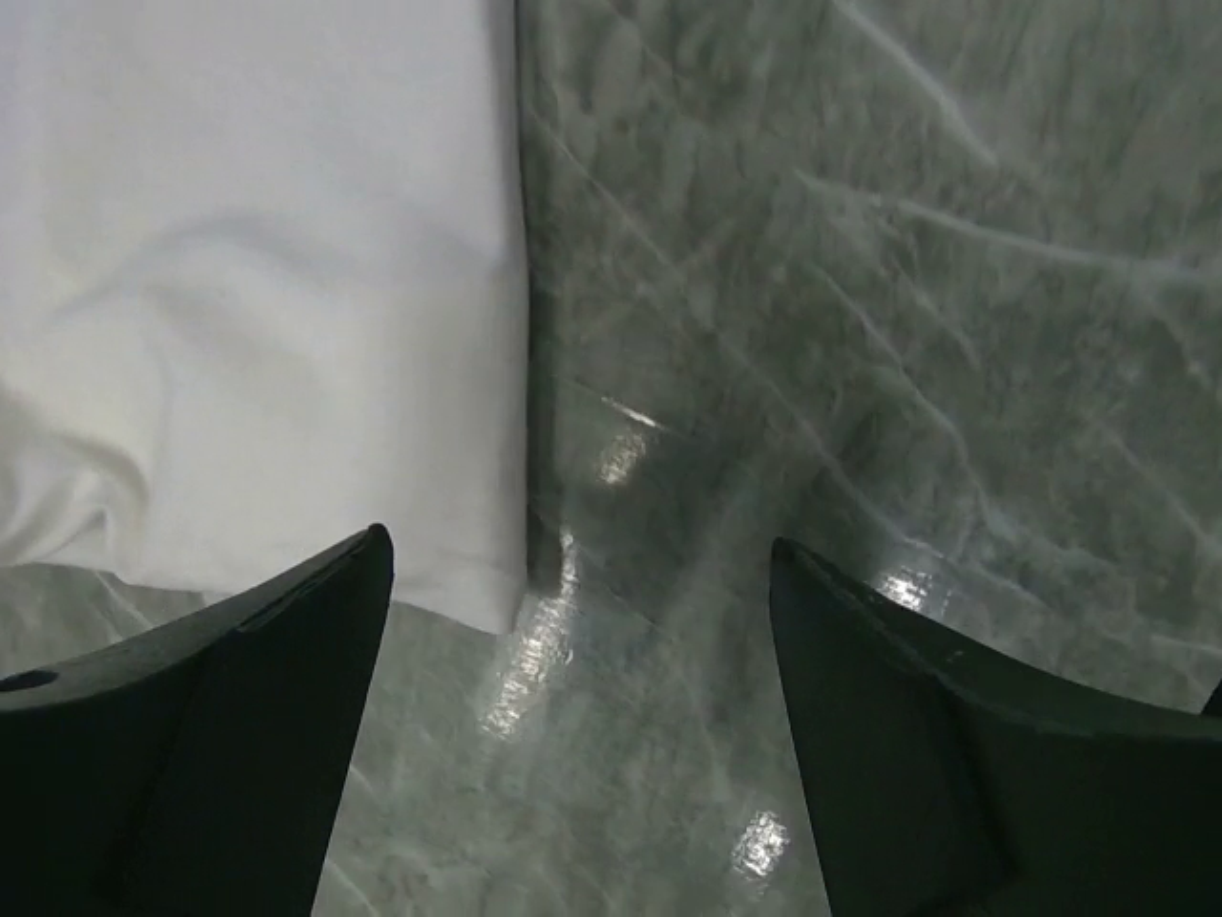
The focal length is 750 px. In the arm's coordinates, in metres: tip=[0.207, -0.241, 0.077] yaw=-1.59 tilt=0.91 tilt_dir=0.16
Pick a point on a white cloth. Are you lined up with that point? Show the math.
White cloth: pixel (264, 253)
Spot straight below the gripper: (638, 529)
Gap right in the image: about -0.104 m
Gap up in the image: about 0.077 m
Image right, in the arm's axes = (cos(yaw), sin(yaw)) = (cos(-1.59), sin(-1.59)) = (-0.019, -1.000)
Image up, in the arm's axes = (-sin(yaw), cos(yaw)) = (1.000, -0.019)
Move = gap right * image right + gap up * image up = -0.104 * (-0.019, -1.000) + 0.077 * (1.000, -0.019) = (0.079, 0.103) m
Target = tip + move = (0.207, -0.241) + (0.079, 0.103) = (0.286, -0.138) m
Length of the move = sqrt(0.079^2 + 0.103^2) = 0.130 m
Lined up (within 0.02 m)? 0.130 >= 0.02, so no
